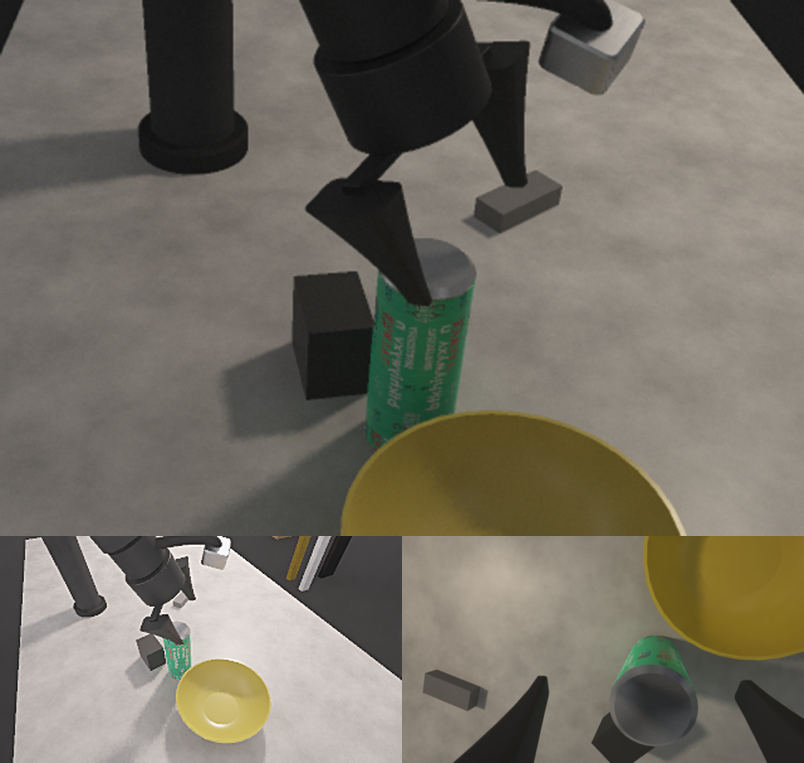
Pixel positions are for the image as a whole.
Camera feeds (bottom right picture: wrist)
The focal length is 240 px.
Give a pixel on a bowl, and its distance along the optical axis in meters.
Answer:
(730,592), 0.240 meters

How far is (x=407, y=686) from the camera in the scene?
1.171ft

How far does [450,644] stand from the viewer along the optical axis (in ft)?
1.07

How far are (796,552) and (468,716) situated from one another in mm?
426

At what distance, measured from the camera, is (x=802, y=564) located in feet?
0.72

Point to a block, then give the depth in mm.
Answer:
[451, 689], 318 mm

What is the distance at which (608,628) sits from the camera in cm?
27.7

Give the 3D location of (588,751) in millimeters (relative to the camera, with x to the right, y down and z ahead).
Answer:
(-19, 131, 314)

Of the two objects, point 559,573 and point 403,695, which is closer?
point 559,573

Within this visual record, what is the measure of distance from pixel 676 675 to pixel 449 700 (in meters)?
0.31

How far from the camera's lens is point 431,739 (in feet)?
1.20

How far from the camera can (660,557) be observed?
8.78 inches

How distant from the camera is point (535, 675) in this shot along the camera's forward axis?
12.16 inches

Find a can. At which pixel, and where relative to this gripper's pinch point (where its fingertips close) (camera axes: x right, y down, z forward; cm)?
(653,694), offset (1.0, 0.8, 2.1)

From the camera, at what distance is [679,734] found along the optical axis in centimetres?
14.4

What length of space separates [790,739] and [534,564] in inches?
10.83

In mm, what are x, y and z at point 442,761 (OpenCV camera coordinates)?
(-244, 169, 371)

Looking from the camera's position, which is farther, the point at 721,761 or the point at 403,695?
the point at 403,695

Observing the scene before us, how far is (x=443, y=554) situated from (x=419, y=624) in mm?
102

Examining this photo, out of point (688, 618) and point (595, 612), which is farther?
point (595, 612)
